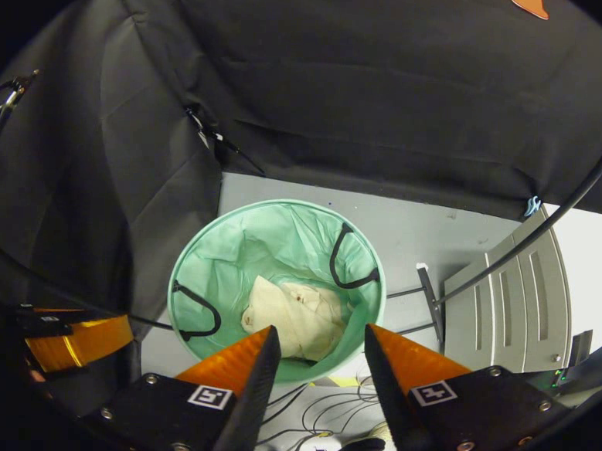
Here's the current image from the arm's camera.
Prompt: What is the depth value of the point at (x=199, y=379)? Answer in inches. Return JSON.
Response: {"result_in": 3.2}

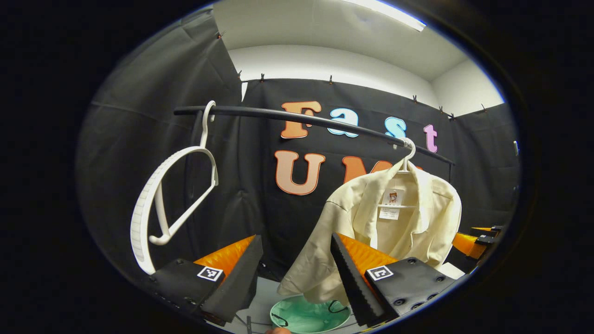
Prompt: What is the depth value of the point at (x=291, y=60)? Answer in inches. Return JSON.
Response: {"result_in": 46.1}

